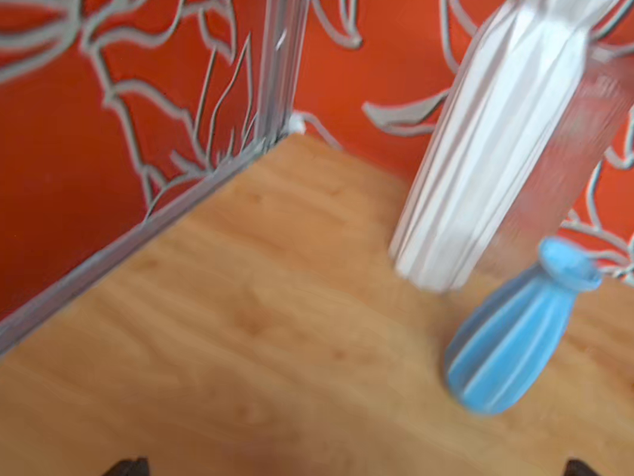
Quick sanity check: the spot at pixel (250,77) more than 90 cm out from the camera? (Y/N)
N
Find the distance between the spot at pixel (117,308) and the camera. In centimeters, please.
approximately 29 cm
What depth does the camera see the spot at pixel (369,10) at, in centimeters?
approximately 45 cm
